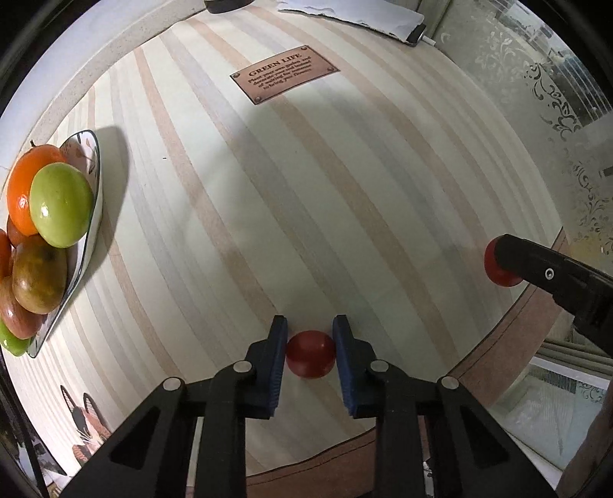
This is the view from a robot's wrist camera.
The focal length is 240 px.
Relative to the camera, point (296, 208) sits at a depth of 13 centimeters.
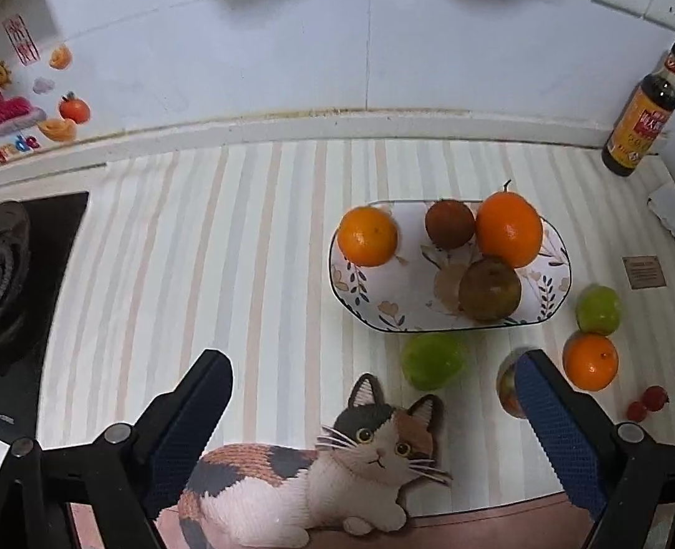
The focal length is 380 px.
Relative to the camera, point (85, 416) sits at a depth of 36 centimeters.
